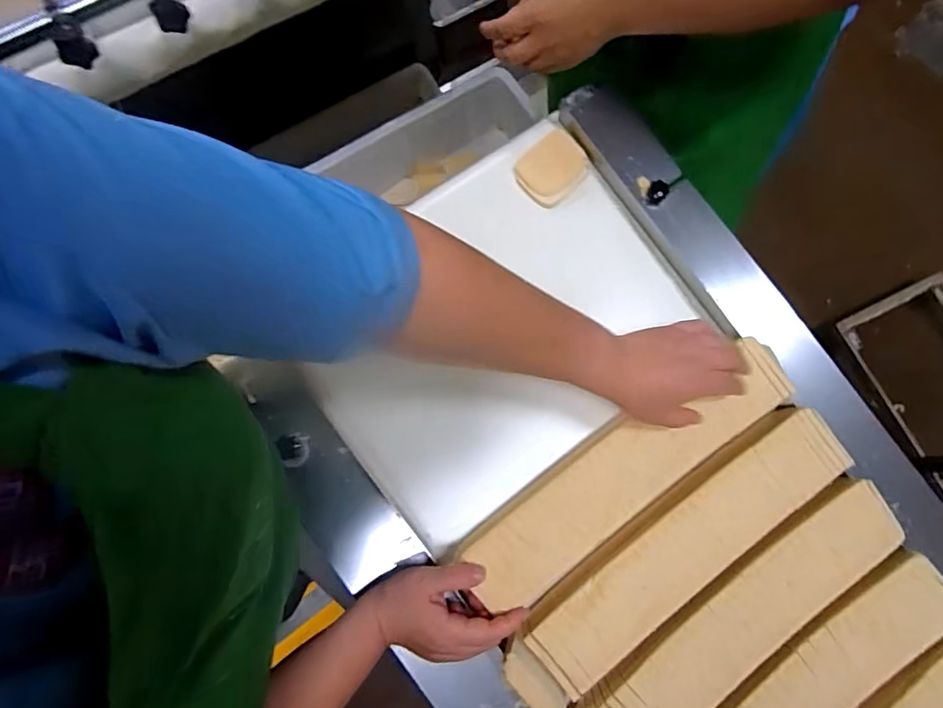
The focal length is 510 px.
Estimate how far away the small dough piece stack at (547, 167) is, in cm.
56.7
